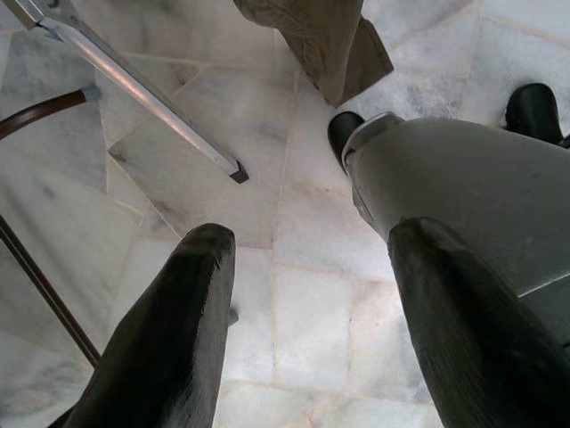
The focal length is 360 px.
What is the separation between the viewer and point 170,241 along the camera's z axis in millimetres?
670

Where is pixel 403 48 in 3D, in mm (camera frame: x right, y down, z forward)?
(177, -257, 566)

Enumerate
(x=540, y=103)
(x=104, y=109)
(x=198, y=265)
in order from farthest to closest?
1. (x=104, y=109)
2. (x=540, y=103)
3. (x=198, y=265)

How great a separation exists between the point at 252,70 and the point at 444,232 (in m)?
0.567

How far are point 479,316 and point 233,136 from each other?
589mm

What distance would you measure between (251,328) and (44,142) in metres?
0.510

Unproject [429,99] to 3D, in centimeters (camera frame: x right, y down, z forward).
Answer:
(22.4, -18.2, 58.0)

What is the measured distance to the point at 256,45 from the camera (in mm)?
580

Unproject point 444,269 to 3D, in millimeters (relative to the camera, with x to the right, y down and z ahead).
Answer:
(31, 11, 71)

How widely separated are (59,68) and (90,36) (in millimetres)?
365

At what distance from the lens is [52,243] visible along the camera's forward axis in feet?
2.271

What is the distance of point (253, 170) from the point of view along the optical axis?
2.056ft

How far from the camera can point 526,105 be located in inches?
21.93

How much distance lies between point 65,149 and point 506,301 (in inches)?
29.28

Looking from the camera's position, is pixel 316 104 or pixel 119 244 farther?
pixel 119 244

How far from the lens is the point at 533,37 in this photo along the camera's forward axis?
0.550 meters

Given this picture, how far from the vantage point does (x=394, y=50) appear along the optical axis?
0.567m

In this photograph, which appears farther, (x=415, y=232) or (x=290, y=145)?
(x=290, y=145)

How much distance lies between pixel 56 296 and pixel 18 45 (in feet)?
1.414

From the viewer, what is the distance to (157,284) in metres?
0.068

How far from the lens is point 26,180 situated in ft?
2.183

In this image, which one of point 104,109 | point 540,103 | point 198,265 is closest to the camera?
point 198,265

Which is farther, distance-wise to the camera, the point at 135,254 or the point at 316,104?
the point at 135,254
